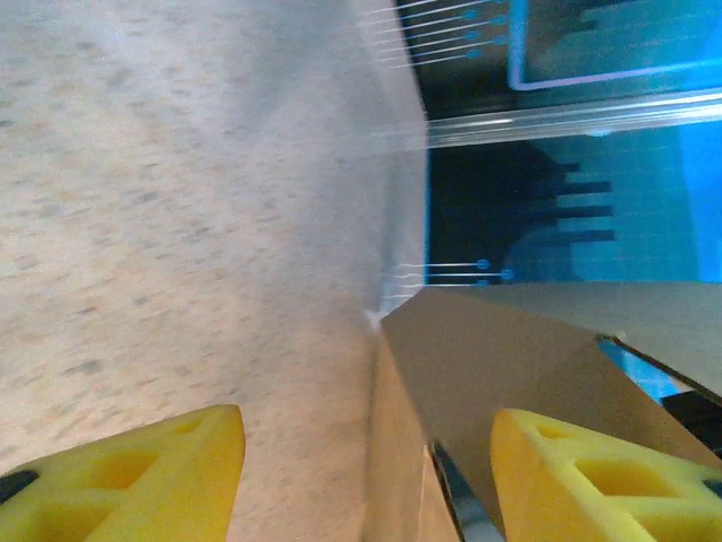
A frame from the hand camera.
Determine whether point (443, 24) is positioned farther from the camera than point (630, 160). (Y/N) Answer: N.
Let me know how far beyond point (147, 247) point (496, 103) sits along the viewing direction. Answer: 0.607 meters.
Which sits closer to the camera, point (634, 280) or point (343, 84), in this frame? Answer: Point (343, 84).
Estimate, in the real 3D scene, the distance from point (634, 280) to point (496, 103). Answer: 0.368 meters.
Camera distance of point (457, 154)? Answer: 0.822 meters.
